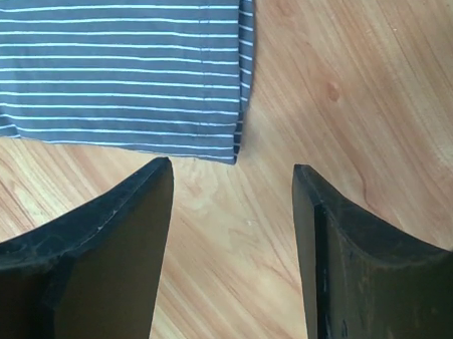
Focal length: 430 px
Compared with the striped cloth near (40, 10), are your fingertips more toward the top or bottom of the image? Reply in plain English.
The fingertips are nearer the bottom of the image than the striped cloth near (40, 10).
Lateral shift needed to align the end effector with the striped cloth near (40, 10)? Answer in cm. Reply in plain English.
The left-right offset of the striped cloth with respect to the end effector is 9.7 cm to the left.
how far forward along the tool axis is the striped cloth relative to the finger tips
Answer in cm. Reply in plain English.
Projected onto the approach axis, the distance from the fingertips to the striped cloth comes to 9.5 cm.
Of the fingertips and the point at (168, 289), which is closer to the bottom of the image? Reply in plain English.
The point at (168, 289) is nearer the bottom of the image than the fingertips.
